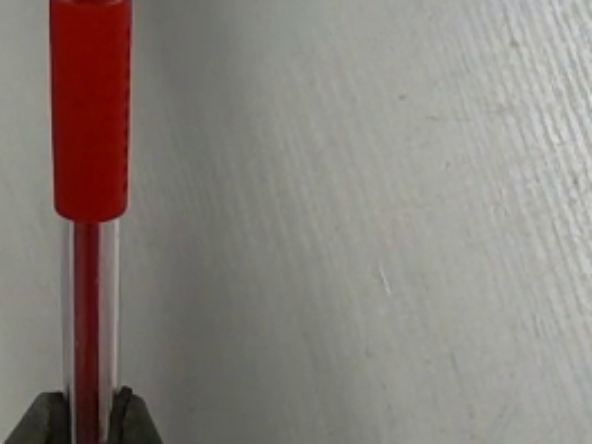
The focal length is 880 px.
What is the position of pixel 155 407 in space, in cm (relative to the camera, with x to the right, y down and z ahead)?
(-4.9, 6.5, 30.2)

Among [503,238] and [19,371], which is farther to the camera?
[19,371]

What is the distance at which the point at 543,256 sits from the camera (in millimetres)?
283

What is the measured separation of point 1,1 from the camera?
308 millimetres

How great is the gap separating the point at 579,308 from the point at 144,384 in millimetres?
141

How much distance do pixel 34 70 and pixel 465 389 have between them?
0.181m

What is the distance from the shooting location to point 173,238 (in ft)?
0.984

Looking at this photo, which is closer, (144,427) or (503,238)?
(144,427)

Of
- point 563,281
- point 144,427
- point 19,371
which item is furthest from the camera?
point 19,371

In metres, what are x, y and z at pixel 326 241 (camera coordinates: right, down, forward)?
(0.009, 0.007, 0.293)

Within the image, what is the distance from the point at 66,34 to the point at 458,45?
19.7cm

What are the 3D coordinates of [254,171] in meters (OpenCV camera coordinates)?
(-0.014, -0.016, 0.296)

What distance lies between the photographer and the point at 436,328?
0.288 metres

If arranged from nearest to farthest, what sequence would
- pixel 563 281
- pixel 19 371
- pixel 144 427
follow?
1. pixel 144 427
2. pixel 563 281
3. pixel 19 371

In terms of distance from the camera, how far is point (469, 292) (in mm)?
286

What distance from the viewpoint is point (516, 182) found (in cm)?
28.4

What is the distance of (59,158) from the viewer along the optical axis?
0.370ft

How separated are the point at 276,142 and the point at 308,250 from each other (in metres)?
0.036

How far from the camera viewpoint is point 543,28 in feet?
0.927

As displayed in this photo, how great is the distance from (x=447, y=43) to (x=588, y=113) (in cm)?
4.6

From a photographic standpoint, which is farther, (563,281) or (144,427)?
(563,281)

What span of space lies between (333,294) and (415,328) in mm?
28

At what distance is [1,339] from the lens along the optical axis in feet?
1.017
